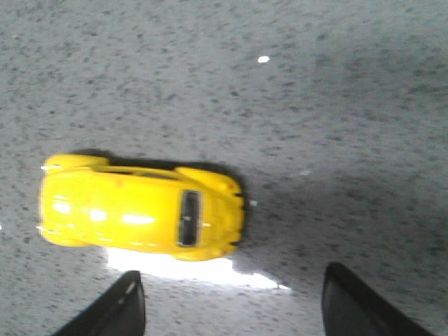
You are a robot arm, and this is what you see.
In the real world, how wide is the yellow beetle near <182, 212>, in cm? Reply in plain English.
For the yellow beetle near <182, 212>, the width is 3.9 centimeters.

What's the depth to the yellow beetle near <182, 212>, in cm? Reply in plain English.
Seen from the camera, the yellow beetle near <182, 212> lies at a depth of 18.4 centimeters.

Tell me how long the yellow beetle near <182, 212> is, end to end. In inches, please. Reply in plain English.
Physically, the yellow beetle near <182, 212> is about 3.9 inches in length.

